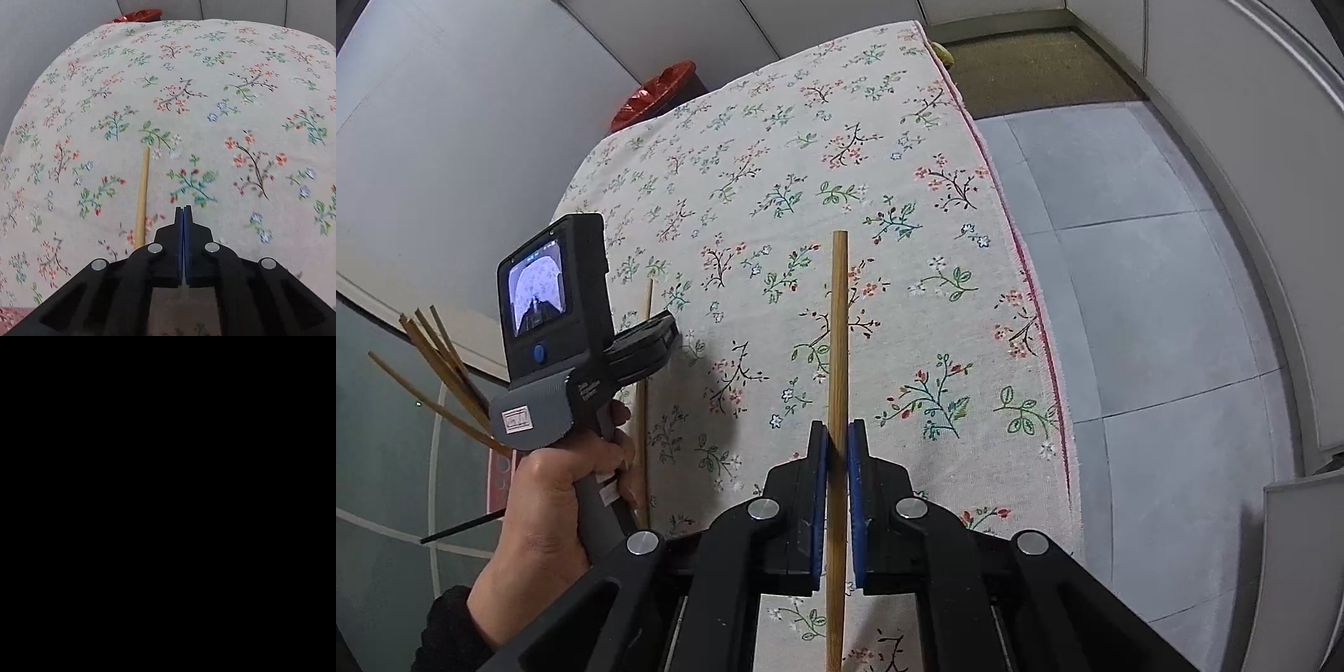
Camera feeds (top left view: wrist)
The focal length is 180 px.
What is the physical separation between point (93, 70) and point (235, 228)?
31.8 cm

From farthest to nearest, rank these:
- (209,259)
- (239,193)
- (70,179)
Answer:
1. (70,179)
2. (239,193)
3. (209,259)

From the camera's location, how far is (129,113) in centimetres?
18.5

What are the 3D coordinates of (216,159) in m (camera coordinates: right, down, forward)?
(0.038, -0.007, 0.137)

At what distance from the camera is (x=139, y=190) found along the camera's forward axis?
0.14 meters

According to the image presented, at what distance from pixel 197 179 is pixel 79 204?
0.11 m

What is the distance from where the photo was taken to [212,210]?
121 mm

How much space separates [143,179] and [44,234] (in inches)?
5.00

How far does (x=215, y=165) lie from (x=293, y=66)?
18.7 cm

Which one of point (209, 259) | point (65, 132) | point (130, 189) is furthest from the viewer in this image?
point (65, 132)

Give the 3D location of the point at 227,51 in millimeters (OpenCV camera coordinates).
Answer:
(79, -162, 201)

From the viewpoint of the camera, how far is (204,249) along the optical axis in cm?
7.7

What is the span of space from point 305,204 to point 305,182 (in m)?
0.02

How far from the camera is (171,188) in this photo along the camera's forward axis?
0.14m

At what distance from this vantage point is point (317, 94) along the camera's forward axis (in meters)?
0.14

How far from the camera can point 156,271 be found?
0.223ft

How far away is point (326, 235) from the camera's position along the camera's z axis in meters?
0.09

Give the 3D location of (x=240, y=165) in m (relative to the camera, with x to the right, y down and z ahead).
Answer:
(0.055, -0.002, 0.129)

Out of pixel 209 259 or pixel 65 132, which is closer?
pixel 209 259

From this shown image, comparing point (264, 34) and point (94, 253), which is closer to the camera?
point (94, 253)

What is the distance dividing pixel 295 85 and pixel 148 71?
0.610 feet

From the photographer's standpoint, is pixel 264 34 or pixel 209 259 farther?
pixel 264 34

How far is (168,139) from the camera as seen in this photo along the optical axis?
15.6cm
